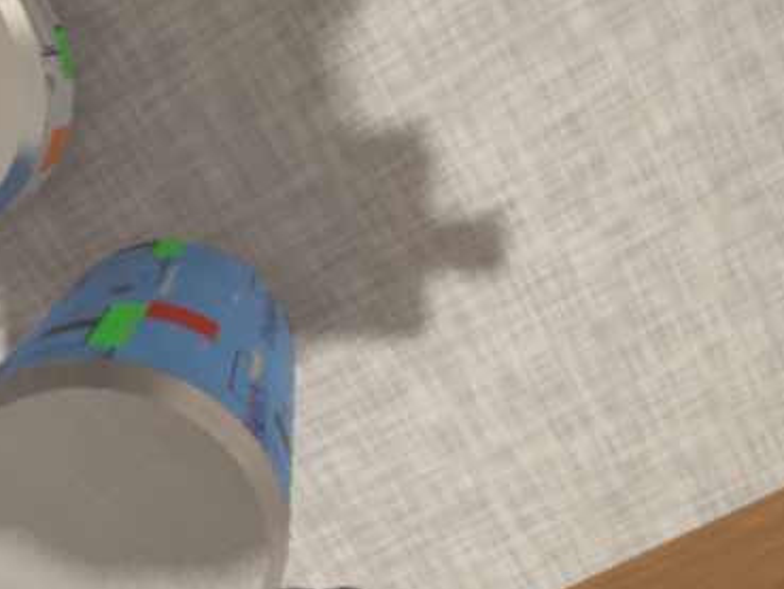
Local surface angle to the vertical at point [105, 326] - 0 deg
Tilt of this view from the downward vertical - 17 deg
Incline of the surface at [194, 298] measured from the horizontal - 90 deg
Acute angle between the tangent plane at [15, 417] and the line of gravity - 90 deg
